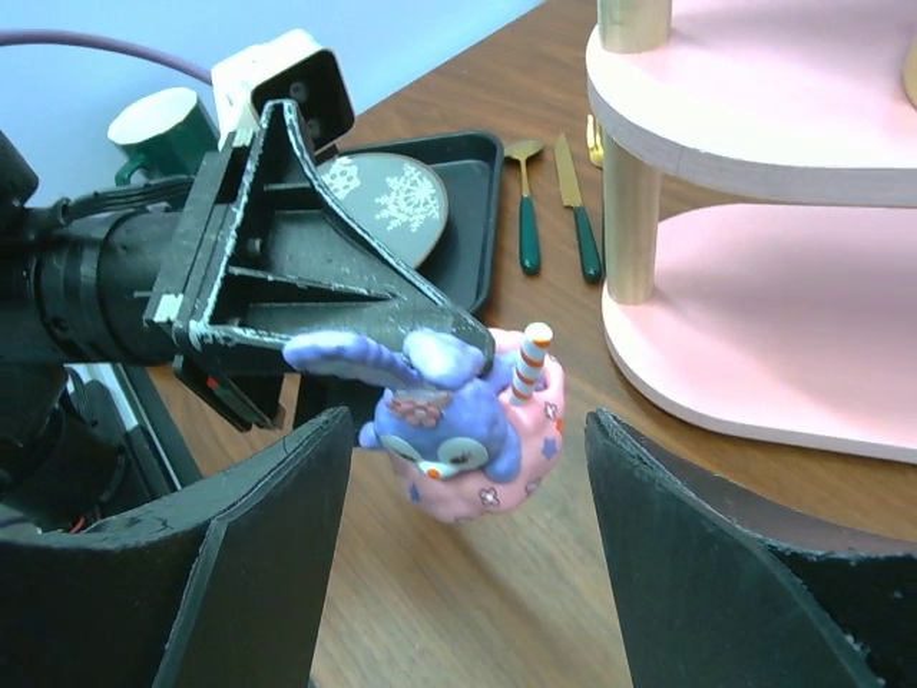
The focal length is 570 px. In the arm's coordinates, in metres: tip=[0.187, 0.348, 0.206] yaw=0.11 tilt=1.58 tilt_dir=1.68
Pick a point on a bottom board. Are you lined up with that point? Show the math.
Bottom board: pixel (775, 330)
Spot straight below the gripper: (464, 420)
Gap right in the image ≈ 0.150 m
Gap up in the image ≈ 0.140 m
Image right, in the arm's axes = (cos(yaw), sin(yaw)) = (cos(0.11), sin(0.11)) = (0.994, 0.110)
Image up, in the arm's axes = (-sin(yaw), cos(yaw)) = (-0.110, 0.994)
Move = gap right × image right + gap up × image up = 0.150 × (0.994, 0.110) + 0.140 × (-0.110, 0.994) = (0.134, 0.156) m
Target = tip + move = (0.187, 0.348) + (0.134, 0.156) = (0.321, 0.504) m
Length of the move = √(0.134² + 0.156²) = 0.206 m
Lined up (within 0.02 m)? 0.206 ≥ 0.02, so no
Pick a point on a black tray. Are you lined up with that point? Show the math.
Black tray: pixel (466, 158)
Spot straight below the gripper: (464, 420)
Gap right in the image ≈ -0.041 m
Gap up in the image ≈ 0.405 m
Image right, in the arm's axes = (cos(yaw), sin(yaw)) = (cos(0.11), sin(0.11)) = (0.994, 0.110)
Image up, in the arm's axes = (-sin(yaw), cos(yaw)) = (-0.110, 0.994)
Move = gap right × image right + gap up × image up = -0.041 × (0.994, 0.110) + 0.405 × (-0.110, 0.994) = (-0.085, 0.398) m
Target = tip + move = (0.187, 0.348) + (-0.085, 0.398) = (0.102, 0.746) m
Length of the move = √((-0.085)² + 0.398²) = 0.407 m
Lined up (within 0.02 m)? 0.407 ≥ 0.02, so no
